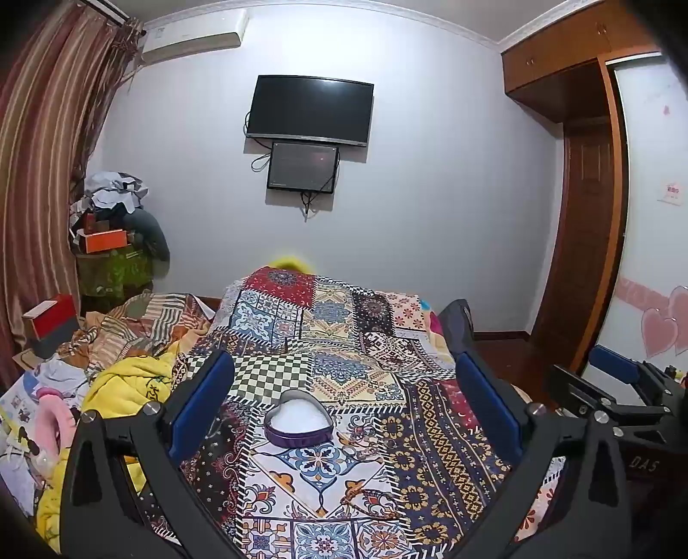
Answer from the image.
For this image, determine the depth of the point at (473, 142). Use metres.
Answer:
1.53 m
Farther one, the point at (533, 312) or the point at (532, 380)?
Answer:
the point at (533, 312)
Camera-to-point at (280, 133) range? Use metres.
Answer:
1.36 m
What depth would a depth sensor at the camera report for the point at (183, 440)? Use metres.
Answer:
0.06 m
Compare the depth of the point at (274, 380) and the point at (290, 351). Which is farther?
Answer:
the point at (290, 351)
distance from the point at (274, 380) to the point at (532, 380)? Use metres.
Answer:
1.86 m
